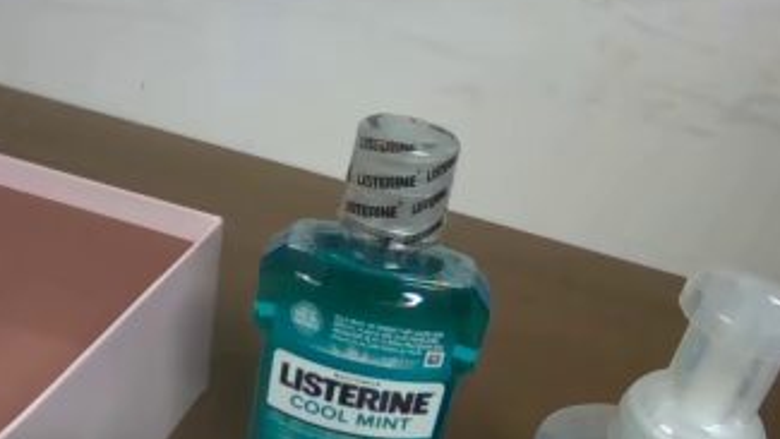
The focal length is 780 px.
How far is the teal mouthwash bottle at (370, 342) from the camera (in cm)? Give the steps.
Real size ≈ 7.1 cm
Edge pixels: (261, 327), (475, 357)
Size in pixels = sqrt((475 - 261)^2 + (357 - 327)^2) = 216 px
Depth = focal length * real size / size in pixels = 780 * 7.1 / 216 = 25.6 cm
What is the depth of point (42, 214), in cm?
35.2
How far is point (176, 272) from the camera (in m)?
0.299
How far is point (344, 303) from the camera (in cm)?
24.0
